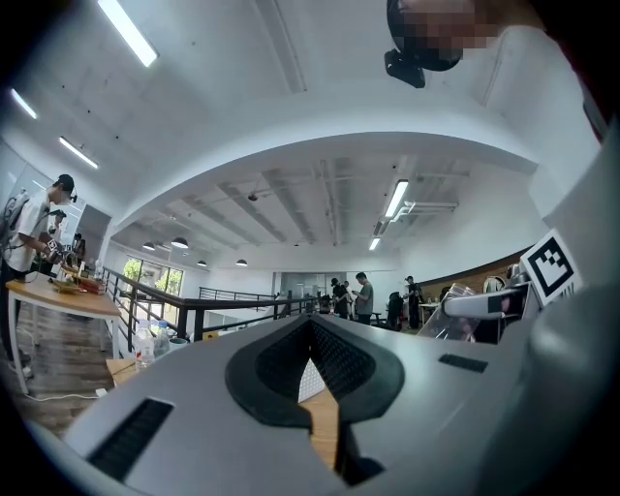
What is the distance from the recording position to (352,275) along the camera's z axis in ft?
19.33

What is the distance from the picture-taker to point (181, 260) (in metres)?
5.47

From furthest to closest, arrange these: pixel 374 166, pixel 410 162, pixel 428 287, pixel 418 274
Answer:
pixel 418 274, pixel 428 287, pixel 374 166, pixel 410 162

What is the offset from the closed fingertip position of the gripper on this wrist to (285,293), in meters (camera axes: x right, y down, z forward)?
(-1.041, 2.032, 6.118)

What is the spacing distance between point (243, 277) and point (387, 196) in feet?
21.37

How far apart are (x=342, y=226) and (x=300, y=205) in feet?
5.47

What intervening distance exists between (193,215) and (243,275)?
3.43 metres

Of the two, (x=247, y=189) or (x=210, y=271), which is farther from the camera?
(x=210, y=271)

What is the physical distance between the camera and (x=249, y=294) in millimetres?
6213

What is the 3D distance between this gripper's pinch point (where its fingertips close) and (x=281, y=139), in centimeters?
126.6

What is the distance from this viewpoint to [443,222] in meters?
2.89

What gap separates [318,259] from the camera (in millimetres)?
6347

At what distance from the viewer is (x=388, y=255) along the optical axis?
573.3cm

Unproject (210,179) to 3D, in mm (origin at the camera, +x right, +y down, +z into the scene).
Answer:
(-986, -665, 1244)

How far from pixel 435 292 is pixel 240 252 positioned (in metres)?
7.82

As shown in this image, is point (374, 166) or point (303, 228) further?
point (303, 228)

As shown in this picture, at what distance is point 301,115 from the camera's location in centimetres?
111.3

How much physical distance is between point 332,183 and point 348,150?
2.04 m

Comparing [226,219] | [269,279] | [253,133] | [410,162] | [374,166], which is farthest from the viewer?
[269,279]

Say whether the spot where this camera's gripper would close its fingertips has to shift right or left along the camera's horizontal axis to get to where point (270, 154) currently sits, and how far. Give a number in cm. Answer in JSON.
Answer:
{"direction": "left", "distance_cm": 30.6}

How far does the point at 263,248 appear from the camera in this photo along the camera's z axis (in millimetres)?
6856

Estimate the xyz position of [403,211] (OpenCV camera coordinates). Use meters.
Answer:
(1.997, -0.720, 2.747)

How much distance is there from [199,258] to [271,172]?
6.09 metres

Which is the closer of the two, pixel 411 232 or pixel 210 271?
pixel 411 232

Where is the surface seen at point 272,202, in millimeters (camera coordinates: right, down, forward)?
(-1066, -1265, 4173)

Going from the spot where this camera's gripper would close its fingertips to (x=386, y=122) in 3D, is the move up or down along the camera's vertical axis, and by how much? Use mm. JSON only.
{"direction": "up", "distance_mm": 969}

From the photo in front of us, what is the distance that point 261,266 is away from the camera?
6573 millimetres
